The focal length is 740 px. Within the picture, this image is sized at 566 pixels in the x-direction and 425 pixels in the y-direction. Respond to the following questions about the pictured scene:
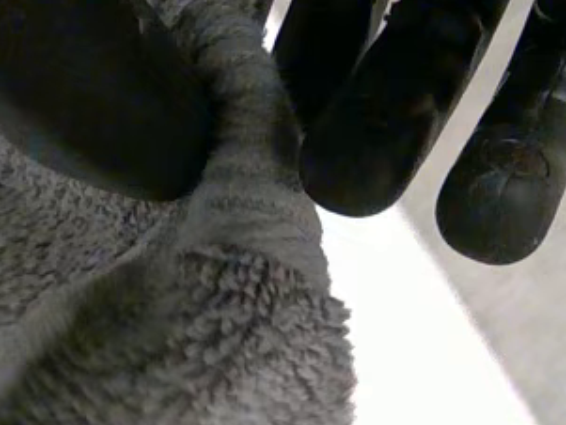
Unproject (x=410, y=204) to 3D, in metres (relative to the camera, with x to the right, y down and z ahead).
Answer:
(0.124, -0.007, 0.727)

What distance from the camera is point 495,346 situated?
699 mm

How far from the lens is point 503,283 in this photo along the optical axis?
688 mm

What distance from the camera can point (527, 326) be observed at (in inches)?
26.79

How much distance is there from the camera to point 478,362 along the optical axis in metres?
0.680

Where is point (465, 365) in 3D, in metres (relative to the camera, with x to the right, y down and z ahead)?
(0.164, 0.139, 0.666)

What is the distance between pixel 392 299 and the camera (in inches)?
25.58

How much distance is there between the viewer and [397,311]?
2.126 feet

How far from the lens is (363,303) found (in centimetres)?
62.6

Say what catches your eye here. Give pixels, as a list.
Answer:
- towel (79, 388)

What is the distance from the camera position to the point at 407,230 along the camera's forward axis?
71.8 cm
